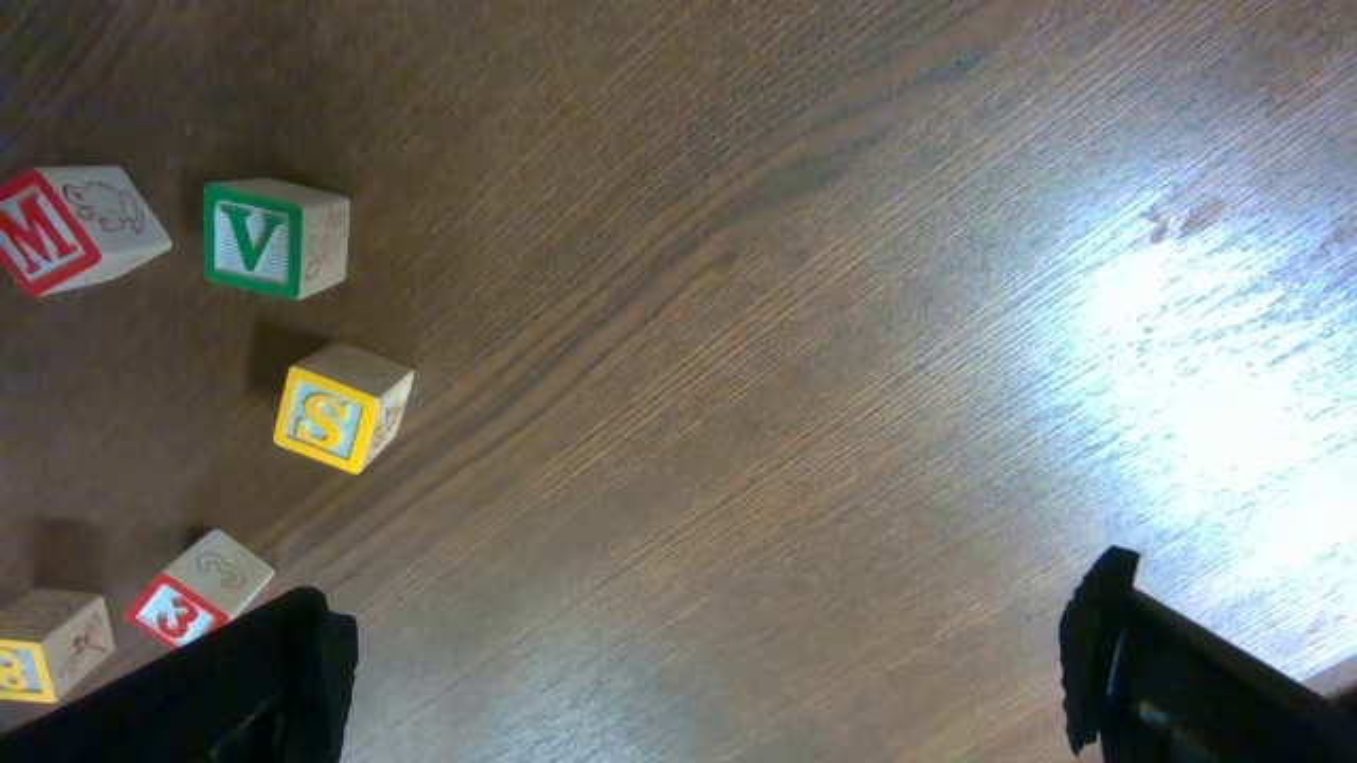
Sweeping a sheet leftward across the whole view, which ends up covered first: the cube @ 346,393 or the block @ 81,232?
the cube
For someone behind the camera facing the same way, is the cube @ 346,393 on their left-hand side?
yes
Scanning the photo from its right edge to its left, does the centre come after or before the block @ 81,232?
before
